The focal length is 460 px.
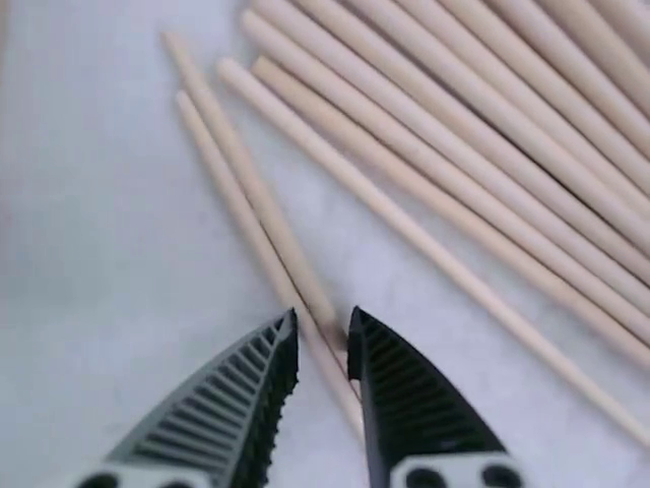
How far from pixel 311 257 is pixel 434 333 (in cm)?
4.8

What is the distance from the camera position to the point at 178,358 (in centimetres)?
15.3

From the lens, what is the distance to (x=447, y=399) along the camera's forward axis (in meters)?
0.095

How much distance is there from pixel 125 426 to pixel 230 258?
2.91 inches

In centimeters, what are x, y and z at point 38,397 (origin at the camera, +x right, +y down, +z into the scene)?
(-9.5, 5.4, 15.8)

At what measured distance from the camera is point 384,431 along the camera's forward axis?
0.297 feet

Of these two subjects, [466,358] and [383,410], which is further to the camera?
[466,358]

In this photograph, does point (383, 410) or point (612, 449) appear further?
point (612, 449)

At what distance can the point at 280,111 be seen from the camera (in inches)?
5.04

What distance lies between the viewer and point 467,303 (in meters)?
0.149

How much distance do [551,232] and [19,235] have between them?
160 mm

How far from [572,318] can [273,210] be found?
102 mm

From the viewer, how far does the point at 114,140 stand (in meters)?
0.131

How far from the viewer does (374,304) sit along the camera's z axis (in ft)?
0.489

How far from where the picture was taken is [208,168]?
0.133m

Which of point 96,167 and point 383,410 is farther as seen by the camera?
point 96,167

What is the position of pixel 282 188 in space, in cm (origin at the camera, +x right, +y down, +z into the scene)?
(-1.0, -1.5, 13.8)

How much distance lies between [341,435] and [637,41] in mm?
147

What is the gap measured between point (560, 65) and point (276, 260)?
96mm

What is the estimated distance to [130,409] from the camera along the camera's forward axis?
16.0 centimetres

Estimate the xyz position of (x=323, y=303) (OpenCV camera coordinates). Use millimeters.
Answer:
(2, 20, 145)
